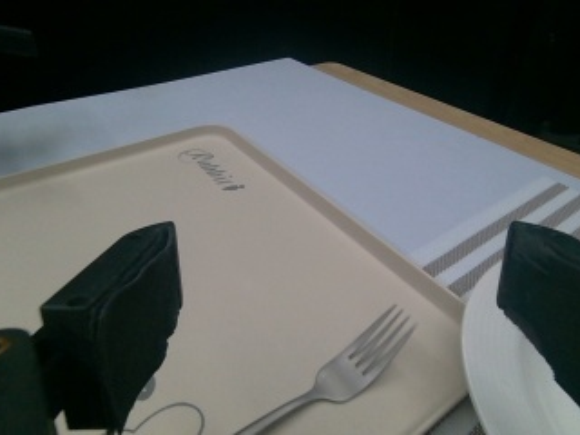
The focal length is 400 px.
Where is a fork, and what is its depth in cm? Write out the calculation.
Location: (354, 368)
Endpoints: (319, 372), (343, 401)
Size in the image = √((343 - 319)² + (401 - 372)²) = 38 px
True size ≈ 2.0 cm
Distance = focal length × true size / size in the image = 400 × 2.0 / 38 = 21.1 cm
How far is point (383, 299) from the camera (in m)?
0.258
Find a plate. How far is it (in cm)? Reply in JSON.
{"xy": [524, 405], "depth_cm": 17.6}
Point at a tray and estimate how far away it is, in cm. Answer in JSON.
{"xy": [292, 276], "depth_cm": 27.7}
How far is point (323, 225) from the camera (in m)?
0.321
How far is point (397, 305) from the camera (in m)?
0.254
